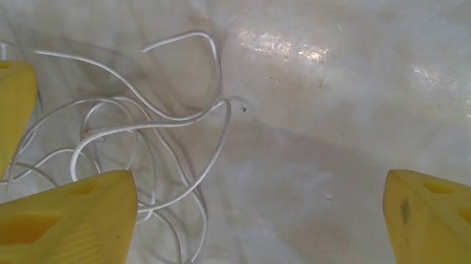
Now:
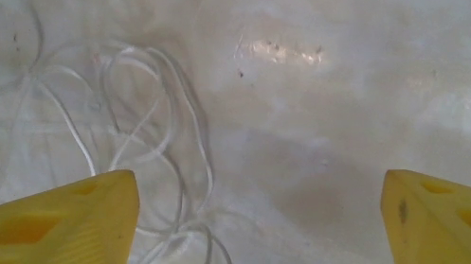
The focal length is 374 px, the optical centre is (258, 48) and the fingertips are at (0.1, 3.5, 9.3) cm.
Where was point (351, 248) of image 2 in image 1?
out of view
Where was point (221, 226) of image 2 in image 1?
[225, 260]
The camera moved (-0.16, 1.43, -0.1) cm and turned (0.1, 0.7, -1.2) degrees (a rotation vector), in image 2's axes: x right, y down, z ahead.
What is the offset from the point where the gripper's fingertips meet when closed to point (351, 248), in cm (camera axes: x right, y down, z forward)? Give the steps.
Same point in image 1: out of view, so can't triangulate
Estimated depth: about 14.0 cm
Right of the camera = (x - centre x) * depth / focal length = (351 - 258) * 14.0 / 374 = 3.5 cm
Down from the camera = (y - centre y) * depth / focal length = (248 - 48) * 14.0 / 374 = 7.5 cm
From the fingertips = (right, down, depth) - fingertips = (3.5, 7.5, 14.0) - (0.1, 3.5, 9.3) = (3.4, 4.0, 4.7) cm
Would closing now pinch that exact spot? no
